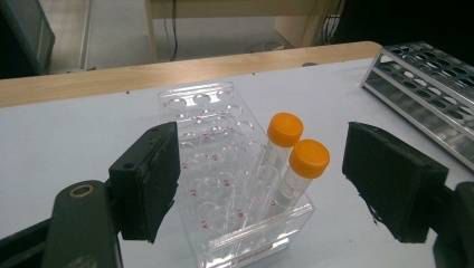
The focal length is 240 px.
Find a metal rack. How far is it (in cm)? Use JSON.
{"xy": [438, 79], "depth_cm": 31.2}
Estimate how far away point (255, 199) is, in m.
0.169
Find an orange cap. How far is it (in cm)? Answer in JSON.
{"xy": [309, 159], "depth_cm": 13.1}
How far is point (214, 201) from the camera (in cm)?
16.4
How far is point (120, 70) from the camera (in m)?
0.410
